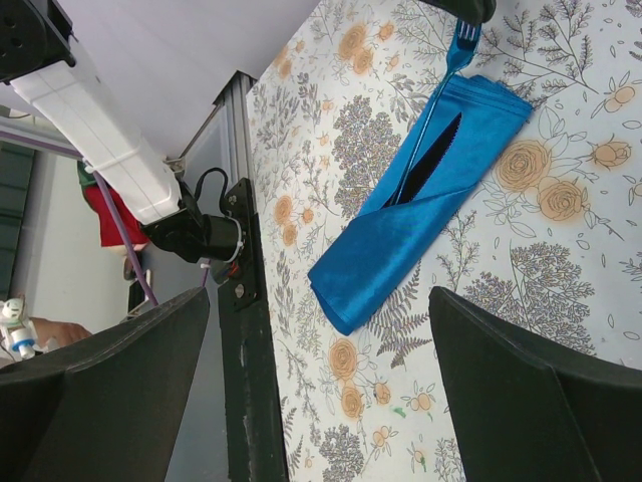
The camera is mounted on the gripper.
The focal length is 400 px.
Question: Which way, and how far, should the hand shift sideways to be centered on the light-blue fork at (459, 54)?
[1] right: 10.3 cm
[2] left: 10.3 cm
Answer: 1

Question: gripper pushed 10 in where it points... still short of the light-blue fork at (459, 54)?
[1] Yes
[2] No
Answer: 2

